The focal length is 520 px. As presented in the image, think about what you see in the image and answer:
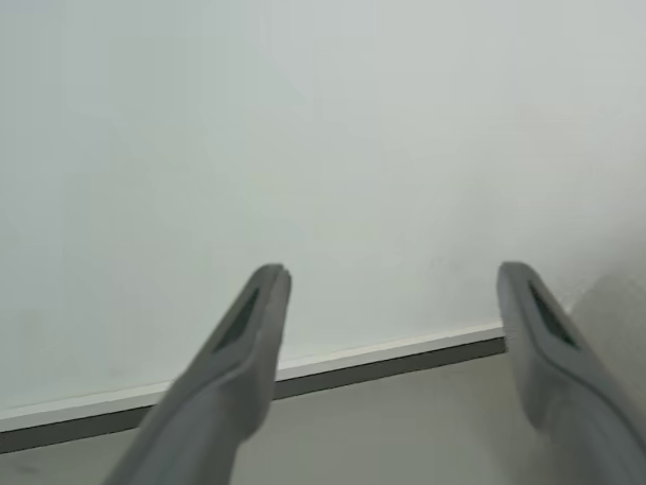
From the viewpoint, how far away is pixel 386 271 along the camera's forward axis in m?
0.741

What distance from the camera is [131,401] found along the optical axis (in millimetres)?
710

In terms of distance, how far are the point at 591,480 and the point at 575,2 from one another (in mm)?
705

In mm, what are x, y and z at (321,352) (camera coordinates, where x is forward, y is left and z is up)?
(783, -1, -166)

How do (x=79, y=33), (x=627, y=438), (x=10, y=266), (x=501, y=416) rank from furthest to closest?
(x=501, y=416)
(x=10, y=266)
(x=79, y=33)
(x=627, y=438)

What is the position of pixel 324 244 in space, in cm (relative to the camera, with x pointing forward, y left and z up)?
(69.0, -0.4, -0.3)

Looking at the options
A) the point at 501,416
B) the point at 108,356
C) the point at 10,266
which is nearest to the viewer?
the point at 10,266

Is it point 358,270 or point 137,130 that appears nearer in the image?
point 137,130

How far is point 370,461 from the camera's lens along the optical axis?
0.710 m

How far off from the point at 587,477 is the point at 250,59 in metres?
0.547

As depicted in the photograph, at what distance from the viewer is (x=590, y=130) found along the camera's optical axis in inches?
28.34

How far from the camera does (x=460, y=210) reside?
0.727m

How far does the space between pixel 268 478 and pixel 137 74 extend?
51.2cm

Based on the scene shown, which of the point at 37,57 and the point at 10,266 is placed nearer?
the point at 37,57

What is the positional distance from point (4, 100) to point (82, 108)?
0.215 ft

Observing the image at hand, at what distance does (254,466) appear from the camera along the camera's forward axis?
27.49 inches

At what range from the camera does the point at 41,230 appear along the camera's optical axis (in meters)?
0.581

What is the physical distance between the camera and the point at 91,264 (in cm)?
61.5

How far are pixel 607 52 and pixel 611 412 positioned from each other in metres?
0.746

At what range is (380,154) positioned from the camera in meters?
0.646

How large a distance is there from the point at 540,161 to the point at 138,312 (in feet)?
1.911

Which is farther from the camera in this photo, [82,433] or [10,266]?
[82,433]

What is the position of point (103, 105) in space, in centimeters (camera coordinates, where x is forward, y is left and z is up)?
(53.7, 21.6, 13.6)
